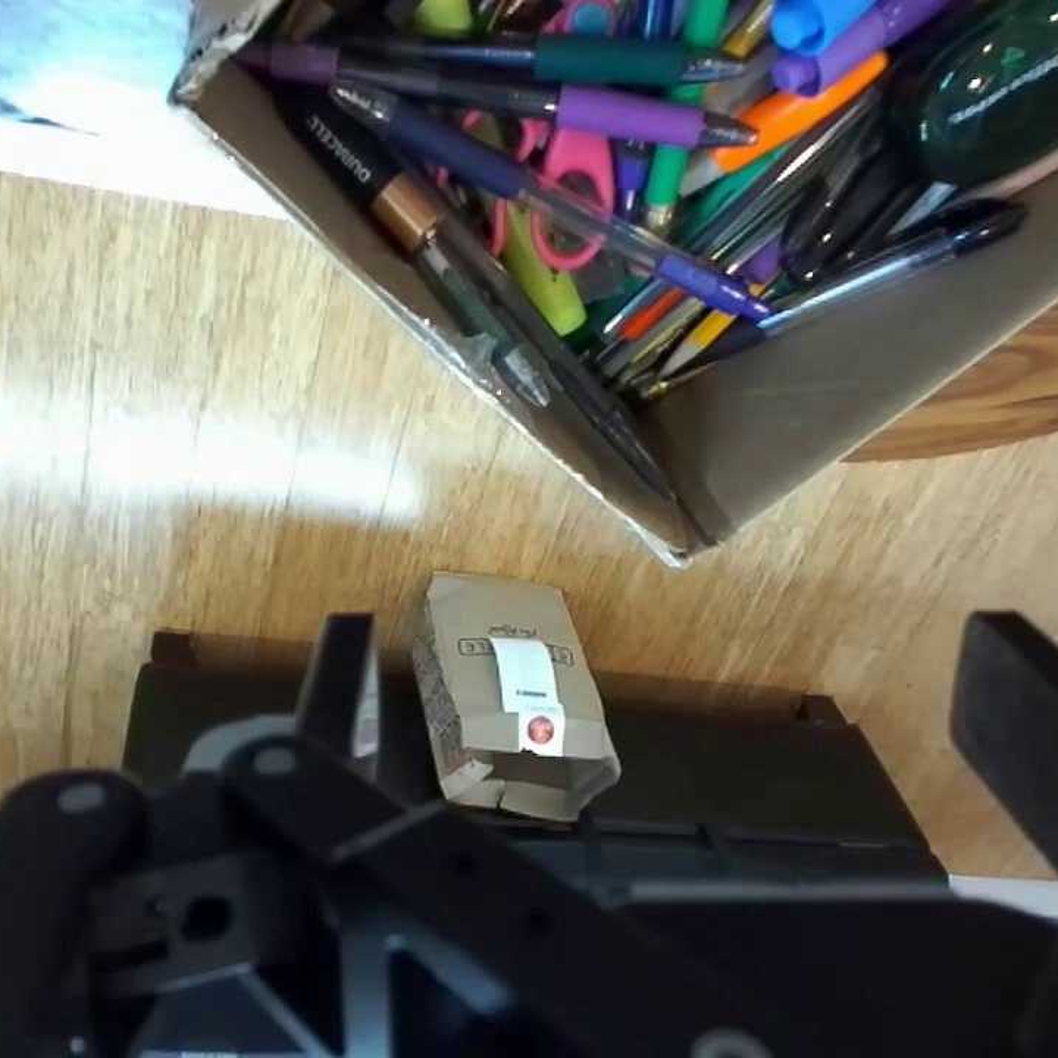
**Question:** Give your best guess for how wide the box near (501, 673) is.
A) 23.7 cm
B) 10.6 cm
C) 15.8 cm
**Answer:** A

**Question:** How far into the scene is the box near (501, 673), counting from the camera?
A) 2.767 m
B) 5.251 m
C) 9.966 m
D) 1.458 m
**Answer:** D

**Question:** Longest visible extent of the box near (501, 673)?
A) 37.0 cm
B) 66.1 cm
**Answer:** A

